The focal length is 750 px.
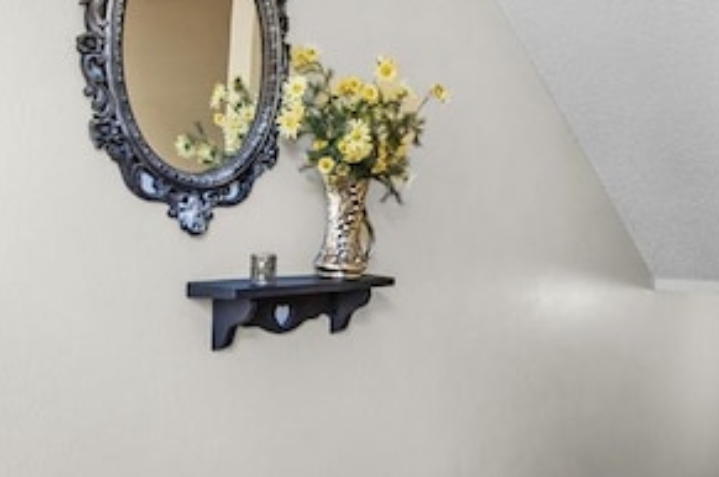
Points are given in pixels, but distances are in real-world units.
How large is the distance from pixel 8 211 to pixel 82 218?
121 mm

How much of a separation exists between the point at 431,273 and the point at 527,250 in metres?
0.52

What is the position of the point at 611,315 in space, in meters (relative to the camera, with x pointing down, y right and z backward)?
(0.31, 1.04, -2.98)

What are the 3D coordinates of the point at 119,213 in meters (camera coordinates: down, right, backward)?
(-0.05, -0.42, -1.45)

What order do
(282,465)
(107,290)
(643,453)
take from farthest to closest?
(643,453) → (282,465) → (107,290)

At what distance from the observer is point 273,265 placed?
163cm

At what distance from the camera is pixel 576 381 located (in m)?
2.78

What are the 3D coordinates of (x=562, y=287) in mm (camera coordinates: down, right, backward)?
(180, 744, -2669)

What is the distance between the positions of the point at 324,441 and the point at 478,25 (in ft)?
4.24

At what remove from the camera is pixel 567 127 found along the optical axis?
2666 mm

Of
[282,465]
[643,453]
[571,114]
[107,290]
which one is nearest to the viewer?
[107,290]

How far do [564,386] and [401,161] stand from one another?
139 cm

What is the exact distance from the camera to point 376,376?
1967 millimetres

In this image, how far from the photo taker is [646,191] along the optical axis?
111 inches

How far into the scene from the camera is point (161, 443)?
1.53 metres

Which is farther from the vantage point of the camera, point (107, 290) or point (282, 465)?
point (282, 465)

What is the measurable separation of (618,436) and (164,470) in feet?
7.03

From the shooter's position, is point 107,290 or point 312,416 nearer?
point 107,290

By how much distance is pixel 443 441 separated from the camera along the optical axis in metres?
2.19

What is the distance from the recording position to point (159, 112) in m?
1.50

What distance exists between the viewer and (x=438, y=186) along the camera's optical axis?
212 cm

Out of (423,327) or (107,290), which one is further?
(423,327)

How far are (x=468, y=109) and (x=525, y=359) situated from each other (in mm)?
872
